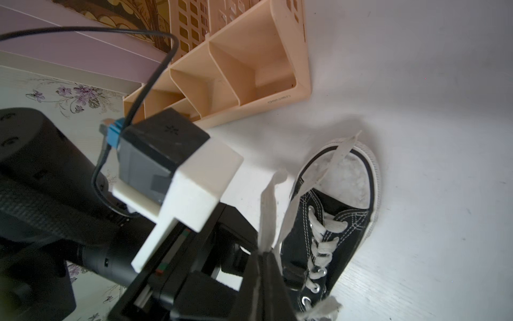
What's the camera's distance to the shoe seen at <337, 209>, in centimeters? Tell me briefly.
17.3 cm, roughly.
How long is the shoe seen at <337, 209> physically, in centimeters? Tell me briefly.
Looks like 15.6 cm.
